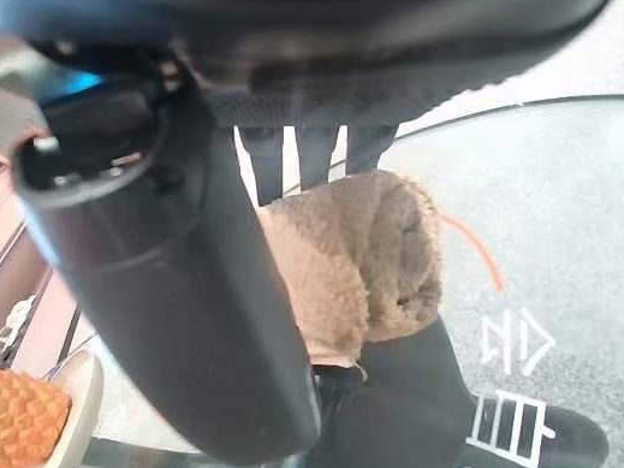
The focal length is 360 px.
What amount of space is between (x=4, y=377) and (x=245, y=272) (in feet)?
1.367

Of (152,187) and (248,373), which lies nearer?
(152,187)

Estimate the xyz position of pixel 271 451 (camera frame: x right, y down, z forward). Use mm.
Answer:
(-11, 56, 94)

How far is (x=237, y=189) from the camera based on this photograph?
68 mm

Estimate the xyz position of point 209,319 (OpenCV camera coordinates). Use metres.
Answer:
(-0.019, 0.016, 0.067)

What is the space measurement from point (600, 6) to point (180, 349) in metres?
0.086

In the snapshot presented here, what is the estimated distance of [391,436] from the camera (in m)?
0.198

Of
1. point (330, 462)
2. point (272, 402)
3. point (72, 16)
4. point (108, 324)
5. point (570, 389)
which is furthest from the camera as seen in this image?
point (570, 389)

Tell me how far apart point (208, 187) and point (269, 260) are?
26 mm

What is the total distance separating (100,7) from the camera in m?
0.042

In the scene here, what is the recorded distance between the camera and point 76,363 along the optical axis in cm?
39.4

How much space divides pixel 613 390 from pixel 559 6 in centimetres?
51.5

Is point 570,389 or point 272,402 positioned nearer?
point 272,402

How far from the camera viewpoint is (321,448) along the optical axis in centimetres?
18.3

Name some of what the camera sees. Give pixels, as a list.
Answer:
- cloth (362,255)

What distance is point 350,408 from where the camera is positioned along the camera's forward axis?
19.3cm

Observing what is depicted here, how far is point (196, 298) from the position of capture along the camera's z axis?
64mm

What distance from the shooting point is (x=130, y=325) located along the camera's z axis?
0.208 ft
